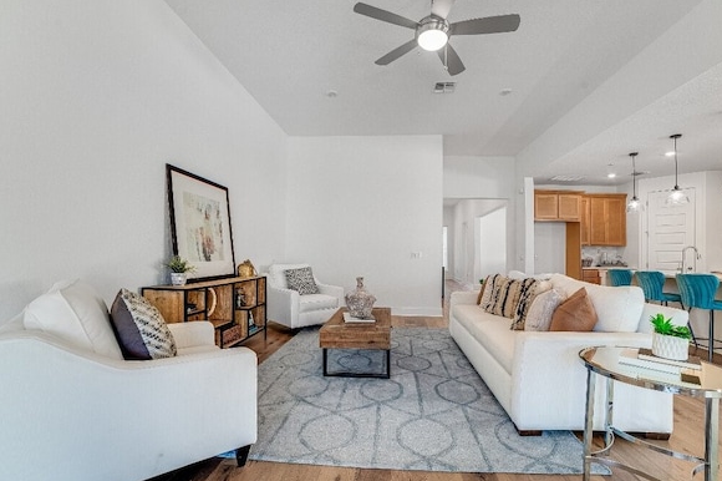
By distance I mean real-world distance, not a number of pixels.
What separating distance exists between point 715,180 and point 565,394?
21.7ft

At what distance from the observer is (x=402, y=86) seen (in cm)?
429

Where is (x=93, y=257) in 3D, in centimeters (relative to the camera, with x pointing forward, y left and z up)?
(237, 171, -11)

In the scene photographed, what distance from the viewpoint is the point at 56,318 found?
153 cm

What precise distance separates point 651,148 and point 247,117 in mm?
5286

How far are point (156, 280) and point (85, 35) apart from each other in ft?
5.71

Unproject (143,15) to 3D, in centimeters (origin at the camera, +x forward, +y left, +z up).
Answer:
(276, 163, 169)

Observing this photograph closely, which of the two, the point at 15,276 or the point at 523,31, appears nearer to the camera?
the point at 15,276

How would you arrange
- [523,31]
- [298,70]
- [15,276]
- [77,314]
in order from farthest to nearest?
1. [298,70]
2. [523,31]
3. [15,276]
4. [77,314]

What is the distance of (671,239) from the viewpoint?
6.66 m

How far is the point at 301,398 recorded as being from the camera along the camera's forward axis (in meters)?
2.74

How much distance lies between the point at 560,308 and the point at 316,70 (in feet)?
10.8

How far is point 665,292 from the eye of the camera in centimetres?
460

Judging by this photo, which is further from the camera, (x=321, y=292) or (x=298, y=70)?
(x=321, y=292)

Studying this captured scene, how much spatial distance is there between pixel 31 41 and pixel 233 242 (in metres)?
2.60

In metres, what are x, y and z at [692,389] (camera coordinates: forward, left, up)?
(1.36, -1.27, -0.57)

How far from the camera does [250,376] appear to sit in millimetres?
1840

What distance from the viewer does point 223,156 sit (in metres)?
4.11

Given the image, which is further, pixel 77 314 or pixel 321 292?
pixel 321 292

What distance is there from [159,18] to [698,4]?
13.5 ft

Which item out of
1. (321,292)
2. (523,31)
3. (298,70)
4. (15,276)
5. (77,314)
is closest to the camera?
(77,314)

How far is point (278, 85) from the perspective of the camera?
14.3 ft

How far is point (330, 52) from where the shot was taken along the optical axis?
140 inches
